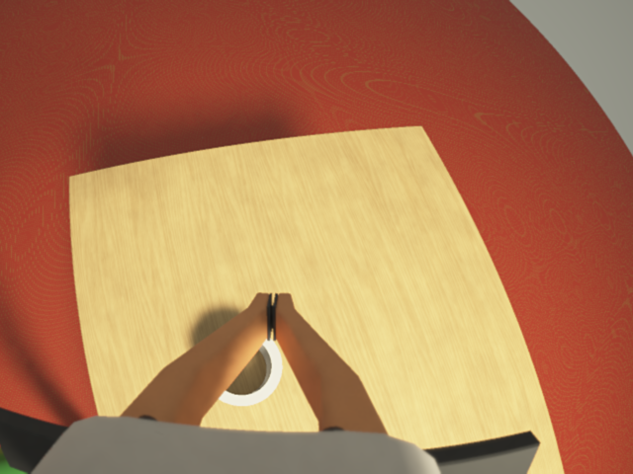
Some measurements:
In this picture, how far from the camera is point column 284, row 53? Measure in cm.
Approximately 203.6 centimetres.
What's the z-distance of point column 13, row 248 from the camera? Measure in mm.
Close to 1169 millimetres.
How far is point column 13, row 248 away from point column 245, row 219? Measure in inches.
50.7 inches or so.
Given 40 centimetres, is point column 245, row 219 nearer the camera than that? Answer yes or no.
no
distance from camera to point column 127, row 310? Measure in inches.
Looks like 18.1 inches.
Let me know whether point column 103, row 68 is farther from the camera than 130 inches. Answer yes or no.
no
